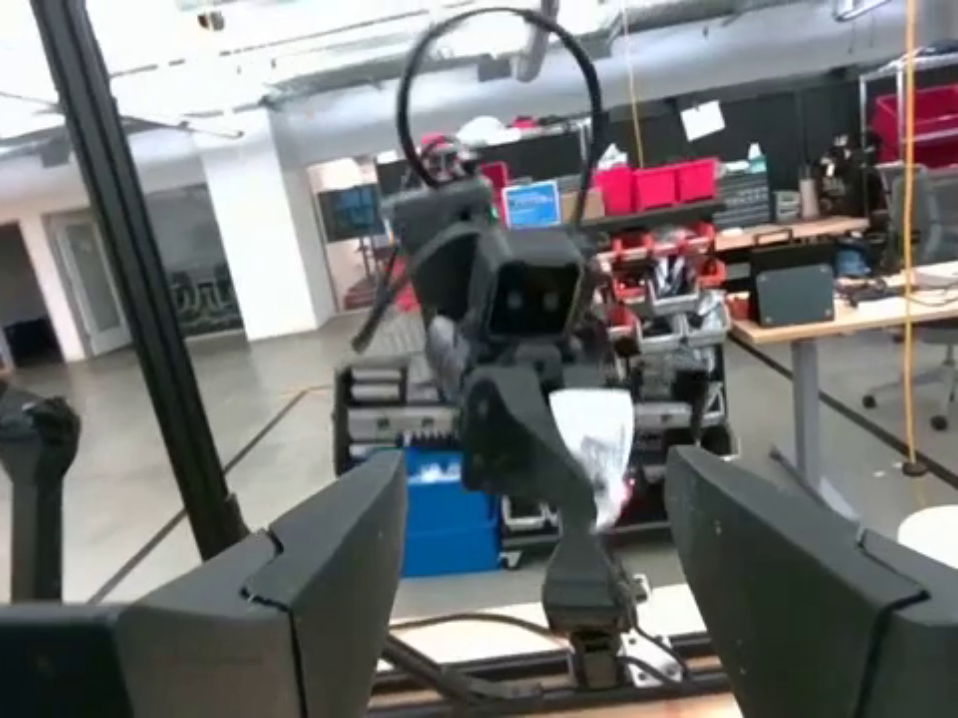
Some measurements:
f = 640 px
> Along the approach axis, how far is the packet at (599, 433) ahead of the jaws? Answer in a sentence.
Measured along the approach axis, the fingertips are short of the packet at (599, 433) by 12.1 cm.
> Work out how far left or right the packet at (599, 433) is from the claw. Answer in a sentence.
The arm's lateral step to align the jaws with the packet at (599, 433) is 3.7 cm right.
